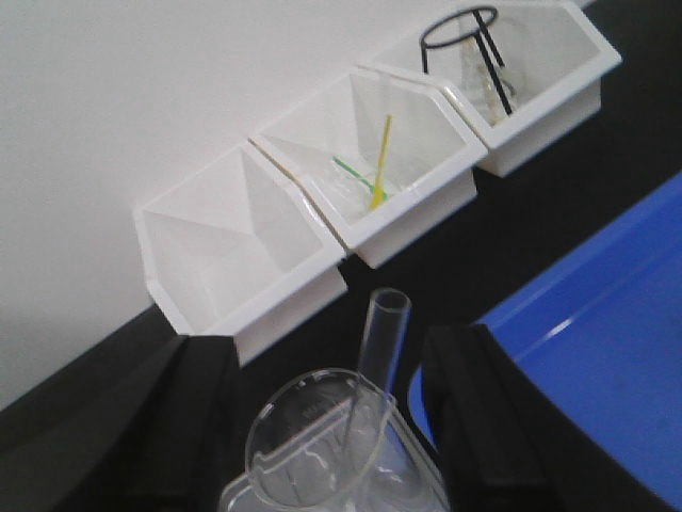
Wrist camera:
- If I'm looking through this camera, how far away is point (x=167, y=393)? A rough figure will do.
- 0.09 metres
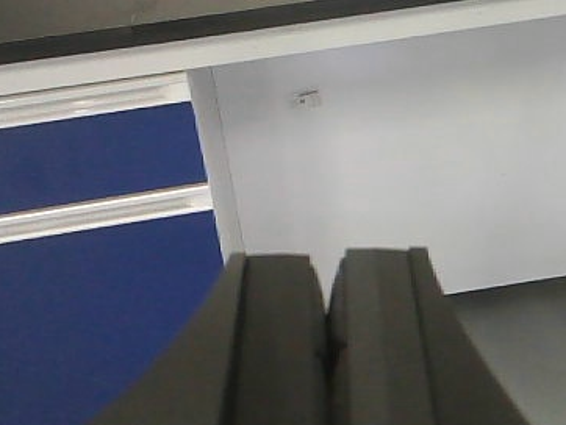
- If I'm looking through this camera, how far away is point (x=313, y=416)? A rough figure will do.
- 0.08 metres
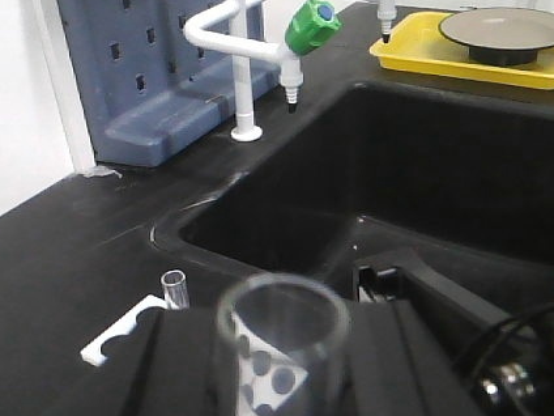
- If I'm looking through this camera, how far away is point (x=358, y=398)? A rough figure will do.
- 0.09 metres
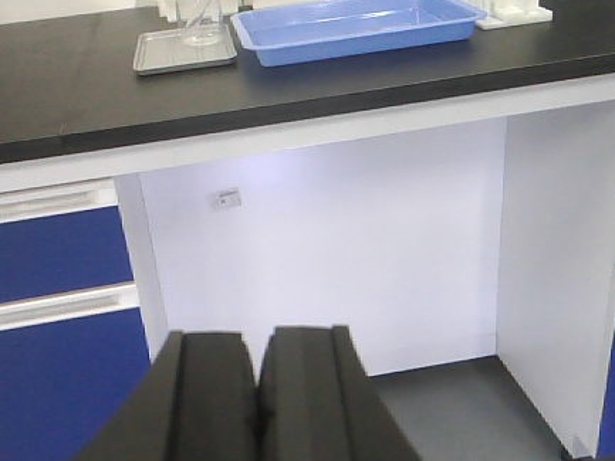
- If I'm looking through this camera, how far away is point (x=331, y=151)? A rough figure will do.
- 1.23 metres
